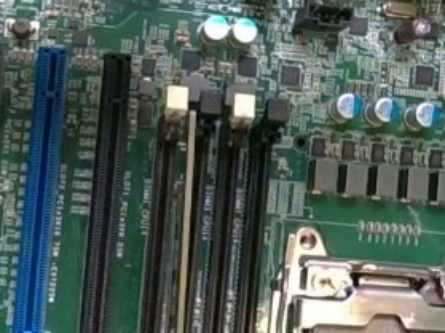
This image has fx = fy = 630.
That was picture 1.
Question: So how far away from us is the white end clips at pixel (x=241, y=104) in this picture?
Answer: about 19.3 centimetres

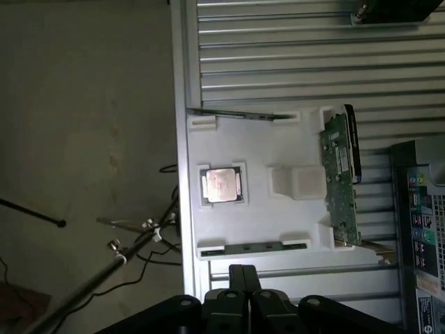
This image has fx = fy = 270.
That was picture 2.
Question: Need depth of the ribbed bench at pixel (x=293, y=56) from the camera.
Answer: about 38.4 centimetres

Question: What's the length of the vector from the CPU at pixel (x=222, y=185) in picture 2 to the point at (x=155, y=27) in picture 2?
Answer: about 119.2 centimetres

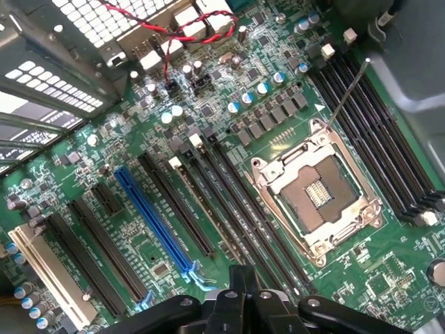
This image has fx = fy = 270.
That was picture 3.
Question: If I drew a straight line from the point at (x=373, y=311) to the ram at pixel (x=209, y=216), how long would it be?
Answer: about 15.6 centimetres

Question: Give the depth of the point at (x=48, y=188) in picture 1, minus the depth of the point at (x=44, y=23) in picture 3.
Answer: 6.7 centimetres

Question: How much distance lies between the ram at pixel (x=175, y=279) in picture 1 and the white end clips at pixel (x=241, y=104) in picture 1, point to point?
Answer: about 5.9 centimetres

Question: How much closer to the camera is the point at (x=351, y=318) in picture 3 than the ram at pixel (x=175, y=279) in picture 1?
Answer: 11.8 centimetres

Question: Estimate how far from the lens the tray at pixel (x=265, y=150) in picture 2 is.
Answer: about 37.2 centimetres

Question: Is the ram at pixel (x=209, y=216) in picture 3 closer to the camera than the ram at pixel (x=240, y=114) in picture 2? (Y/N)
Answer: Y

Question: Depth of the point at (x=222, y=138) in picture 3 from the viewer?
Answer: about 21.2 centimetres

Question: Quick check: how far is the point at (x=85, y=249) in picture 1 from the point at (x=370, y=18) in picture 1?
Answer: about 12.4 centimetres

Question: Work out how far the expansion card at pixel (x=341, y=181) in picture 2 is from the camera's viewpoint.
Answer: about 31.8 centimetres

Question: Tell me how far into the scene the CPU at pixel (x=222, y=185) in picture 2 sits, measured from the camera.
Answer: about 35.7 centimetres

